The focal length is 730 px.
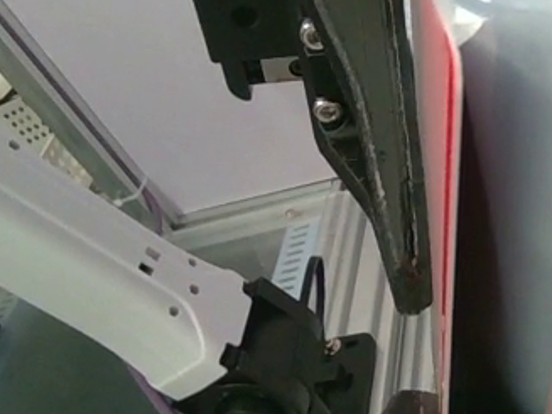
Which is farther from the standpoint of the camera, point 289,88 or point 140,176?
point 140,176

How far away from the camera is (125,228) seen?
1.340 ft

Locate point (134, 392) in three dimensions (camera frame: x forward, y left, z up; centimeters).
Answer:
(68.0, 11.7, -16.0)

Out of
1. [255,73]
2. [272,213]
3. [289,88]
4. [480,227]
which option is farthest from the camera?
[272,213]

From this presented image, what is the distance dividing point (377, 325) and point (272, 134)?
0.786 feet

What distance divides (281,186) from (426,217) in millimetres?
675

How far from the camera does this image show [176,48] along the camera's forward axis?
695 mm

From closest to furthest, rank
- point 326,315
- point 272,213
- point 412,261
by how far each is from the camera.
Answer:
point 412,261 → point 326,315 → point 272,213

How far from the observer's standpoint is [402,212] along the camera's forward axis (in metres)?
0.113

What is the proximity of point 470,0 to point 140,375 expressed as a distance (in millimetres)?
396

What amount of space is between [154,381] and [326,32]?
33.6 cm

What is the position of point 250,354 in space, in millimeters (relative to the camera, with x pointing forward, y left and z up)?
(425, 12, -82)

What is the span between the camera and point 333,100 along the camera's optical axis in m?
0.159

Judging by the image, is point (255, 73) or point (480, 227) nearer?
point (480, 227)

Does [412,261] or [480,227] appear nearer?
[480,227]

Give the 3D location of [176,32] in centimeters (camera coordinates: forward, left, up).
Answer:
(68.3, 8.6, 15.8)

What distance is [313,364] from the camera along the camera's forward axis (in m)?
0.461

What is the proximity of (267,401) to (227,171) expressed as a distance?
1.286 ft

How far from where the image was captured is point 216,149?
0.771 metres

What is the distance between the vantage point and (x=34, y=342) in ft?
2.665

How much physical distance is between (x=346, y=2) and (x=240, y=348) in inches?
12.62

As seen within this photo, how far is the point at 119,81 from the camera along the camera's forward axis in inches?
29.14

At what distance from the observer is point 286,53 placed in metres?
0.175
